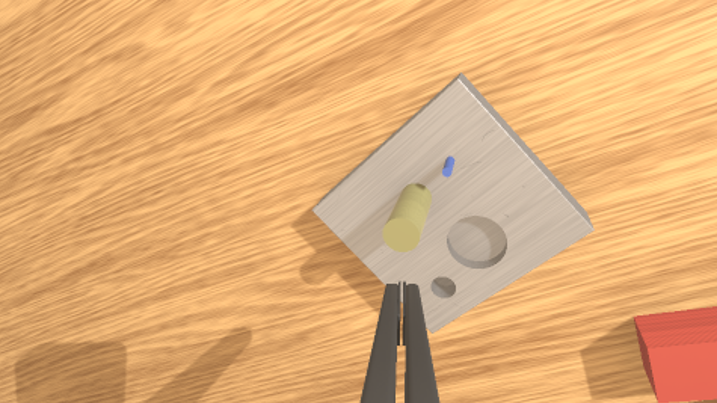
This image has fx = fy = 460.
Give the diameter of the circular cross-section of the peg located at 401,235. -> 1.6 centimetres
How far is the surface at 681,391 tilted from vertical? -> 90 degrees
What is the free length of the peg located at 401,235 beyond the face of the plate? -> 4.0 centimetres
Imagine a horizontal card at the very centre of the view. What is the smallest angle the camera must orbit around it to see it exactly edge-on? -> 61 degrees
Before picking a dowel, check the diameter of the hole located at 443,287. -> 1.3 centimetres
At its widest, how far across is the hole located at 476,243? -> 3.0 centimetres
